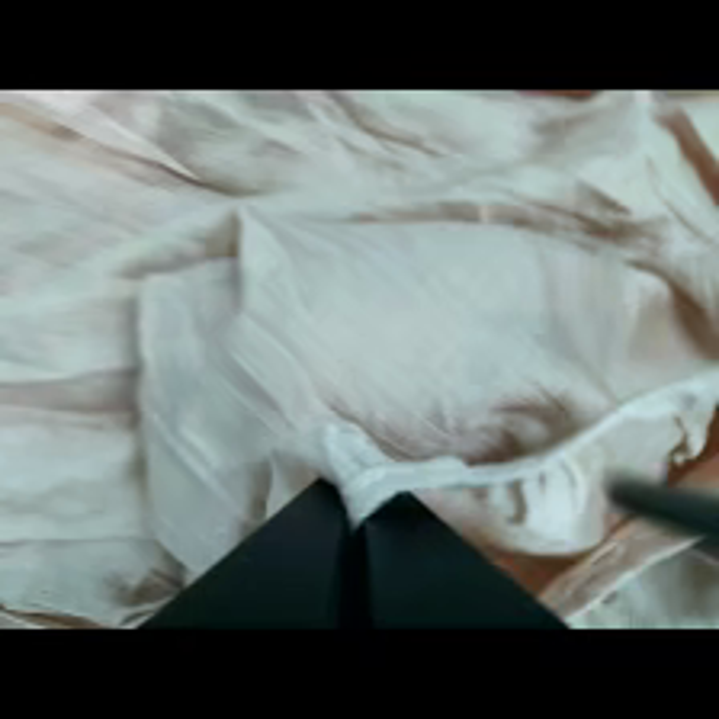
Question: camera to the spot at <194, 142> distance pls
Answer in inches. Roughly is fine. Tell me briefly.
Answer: Its depth is about 10 inches.

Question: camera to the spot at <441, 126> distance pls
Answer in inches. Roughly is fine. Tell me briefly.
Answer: Its depth is about 10 inches.

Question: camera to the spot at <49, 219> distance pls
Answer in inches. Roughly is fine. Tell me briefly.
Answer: Its depth is about 9 inches.

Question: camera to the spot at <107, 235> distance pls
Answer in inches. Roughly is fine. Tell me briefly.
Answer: Its depth is about 10 inches.

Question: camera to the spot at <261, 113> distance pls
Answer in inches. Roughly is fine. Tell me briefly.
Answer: Its depth is about 10 inches.

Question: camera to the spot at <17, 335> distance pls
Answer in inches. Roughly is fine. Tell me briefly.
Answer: Its depth is about 10 inches.

